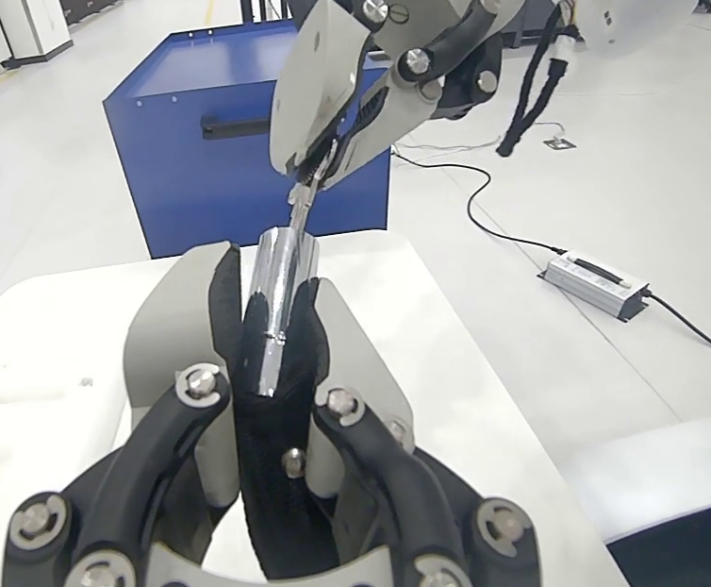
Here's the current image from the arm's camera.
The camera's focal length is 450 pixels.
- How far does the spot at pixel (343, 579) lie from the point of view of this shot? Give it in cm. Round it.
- About 6 cm.
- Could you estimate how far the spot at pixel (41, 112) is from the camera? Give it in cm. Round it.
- Roughly 337 cm.
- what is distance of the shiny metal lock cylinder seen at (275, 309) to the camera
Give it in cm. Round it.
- I'd say 12 cm.
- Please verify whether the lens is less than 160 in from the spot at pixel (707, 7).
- No.
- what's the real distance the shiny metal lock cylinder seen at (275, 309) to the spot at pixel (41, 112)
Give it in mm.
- approx 4454 mm
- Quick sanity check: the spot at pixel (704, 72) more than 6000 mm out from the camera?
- No.
